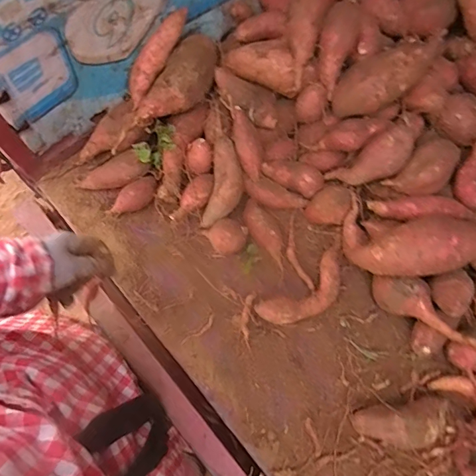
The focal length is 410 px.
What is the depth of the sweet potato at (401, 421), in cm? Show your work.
Endpoints: (352, 424), (449, 406)
Physical span ≈ 13.3 cm
Apparent span = √((449 − 352)² + (424 − 406)²) = 99 px
Depth = focal length × physical span ÷ apparent span = 410 × 13.3 ÷ 99 = 55.1 cm
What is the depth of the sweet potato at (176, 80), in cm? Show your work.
Endpoints: (201, 34), (142, 125)
Physical span ≈ 16.7 cm
Apparent span = √((201 − 142)² + (125 − 34)²) = 108 px
Depth = focal length × physical span ÷ apparent span = 410 × 16.7 ÷ 108 = 63.4 cm
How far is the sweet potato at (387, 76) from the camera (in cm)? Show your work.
Endpoints: (332, 104), (442, 48)
Physical span ≈ 18.2 cm
Apparent span = √((442 − 332)² + (104 − 48)²) = 123 px
Depth = focal length × physical span ÷ apparent span = 410 × 18.2 ÷ 123 = 60.7 cm
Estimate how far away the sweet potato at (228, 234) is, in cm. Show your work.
Endpoints: (213, 248), (246, 227)
Physical span ≈ 5.9 cm
Apparent span = √((246 − 213)² + (248 − 227)²) = 39 px
Depth = focal length × physical span ÷ apparent span = 410 × 5.9 ÷ 39 = 62.0 cm
